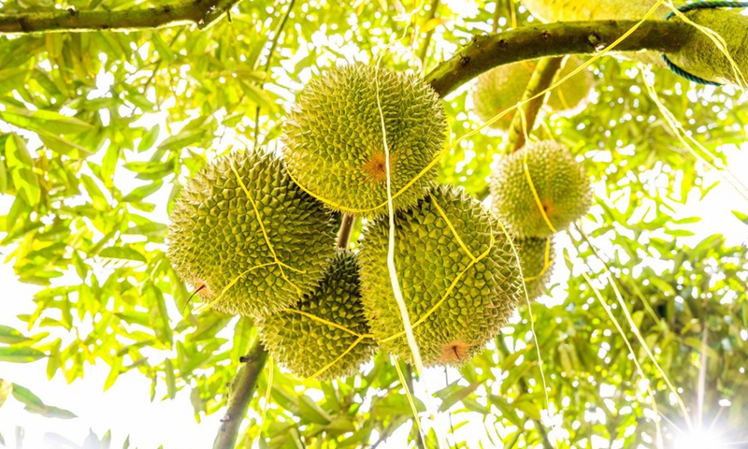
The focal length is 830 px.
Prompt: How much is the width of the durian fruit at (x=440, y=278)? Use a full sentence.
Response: Edge to edge, the durian fruit at (x=440, y=278) spans 21.0 centimetres.

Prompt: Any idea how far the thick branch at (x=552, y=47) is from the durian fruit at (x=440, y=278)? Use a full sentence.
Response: The Euclidean distance from the thick branch at (x=552, y=47) to the durian fruit at (x=440, y=278) measures 34.4 centimetres.

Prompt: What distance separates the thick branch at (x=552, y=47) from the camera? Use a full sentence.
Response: The z-distance from the camera to the thick branch at (x=552, y=47) is 110.6 centimetres.

